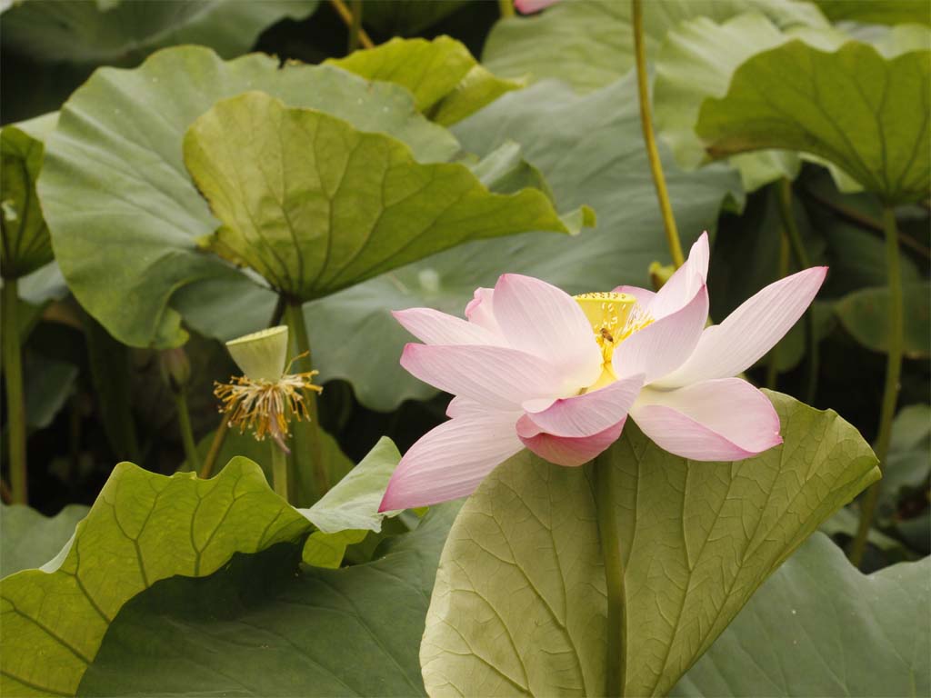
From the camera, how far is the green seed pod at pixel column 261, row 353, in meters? 0.923 m
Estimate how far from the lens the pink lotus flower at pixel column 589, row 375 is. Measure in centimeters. 73.6 cm
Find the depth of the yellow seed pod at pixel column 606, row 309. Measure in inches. 30.3 in
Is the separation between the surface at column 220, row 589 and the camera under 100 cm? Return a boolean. true
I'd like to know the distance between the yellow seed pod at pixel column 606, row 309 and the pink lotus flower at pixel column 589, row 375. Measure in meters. 0.047 m
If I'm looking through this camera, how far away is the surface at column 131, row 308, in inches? 48.5 in
